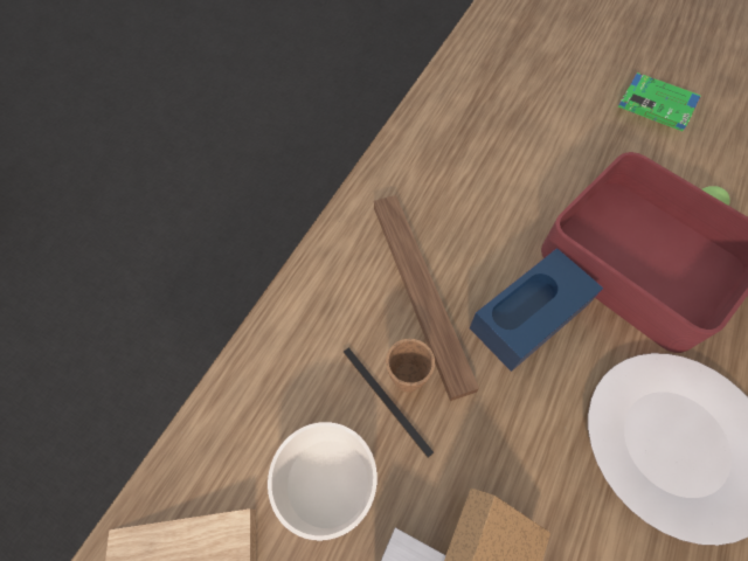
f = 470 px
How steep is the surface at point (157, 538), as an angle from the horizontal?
About 9 degrees.

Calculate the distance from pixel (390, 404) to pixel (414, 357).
About 2 inches.

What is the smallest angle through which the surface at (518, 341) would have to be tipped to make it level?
About 0 degrees.

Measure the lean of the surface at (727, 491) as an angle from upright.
About 67 degrees.

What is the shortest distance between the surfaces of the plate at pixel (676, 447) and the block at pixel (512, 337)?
About 3 inches.

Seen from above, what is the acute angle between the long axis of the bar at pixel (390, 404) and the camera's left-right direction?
About 52 degrees.

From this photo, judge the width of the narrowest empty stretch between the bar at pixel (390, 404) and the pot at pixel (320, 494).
About 2 inches.

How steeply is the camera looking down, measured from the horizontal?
About 62 degrees.

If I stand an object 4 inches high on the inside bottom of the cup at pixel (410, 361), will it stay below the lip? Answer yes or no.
No.

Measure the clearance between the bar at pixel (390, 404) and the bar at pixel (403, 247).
About 2 inches.

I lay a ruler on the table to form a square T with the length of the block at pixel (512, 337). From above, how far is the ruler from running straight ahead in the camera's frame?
About 38 degrees.

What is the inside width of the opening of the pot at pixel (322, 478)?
About 4 inches.

